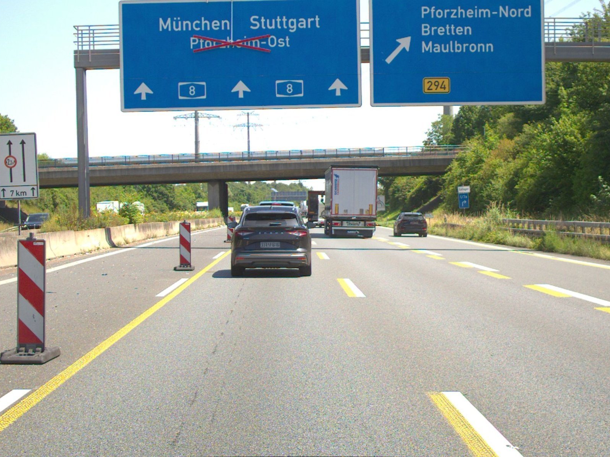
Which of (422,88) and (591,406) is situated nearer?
(591,406)

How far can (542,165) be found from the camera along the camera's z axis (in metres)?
77.1

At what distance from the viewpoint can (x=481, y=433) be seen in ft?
29.6

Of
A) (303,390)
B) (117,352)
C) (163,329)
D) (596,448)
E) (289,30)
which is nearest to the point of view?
(596,448)

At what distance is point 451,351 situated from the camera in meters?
14.2

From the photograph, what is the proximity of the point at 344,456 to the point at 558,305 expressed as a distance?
14.2 meters

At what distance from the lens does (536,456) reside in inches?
322

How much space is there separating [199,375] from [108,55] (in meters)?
39.9

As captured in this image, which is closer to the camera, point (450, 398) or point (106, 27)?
point (450, 398)

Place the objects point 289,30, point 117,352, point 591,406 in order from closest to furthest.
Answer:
point 591,406 < point 117,352 < point 289,30

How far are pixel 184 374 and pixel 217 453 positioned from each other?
3.97 metres

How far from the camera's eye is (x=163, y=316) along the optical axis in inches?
735

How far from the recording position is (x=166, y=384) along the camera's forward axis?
444 inches

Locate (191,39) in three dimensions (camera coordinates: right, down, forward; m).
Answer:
(-4.36, -7.26, 50.31)

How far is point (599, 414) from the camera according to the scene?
986cm

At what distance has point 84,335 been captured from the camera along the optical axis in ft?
51.8

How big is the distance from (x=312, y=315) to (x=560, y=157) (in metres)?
58.1

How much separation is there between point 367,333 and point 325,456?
26.9 ft

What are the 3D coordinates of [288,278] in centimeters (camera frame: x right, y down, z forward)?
(-36, 109, 2879)

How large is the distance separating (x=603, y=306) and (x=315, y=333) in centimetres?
719

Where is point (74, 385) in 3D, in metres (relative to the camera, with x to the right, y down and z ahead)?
(-1.99, 1.35, 11.24)

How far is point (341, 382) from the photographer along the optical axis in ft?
37.7

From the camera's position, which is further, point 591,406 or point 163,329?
point 163,329
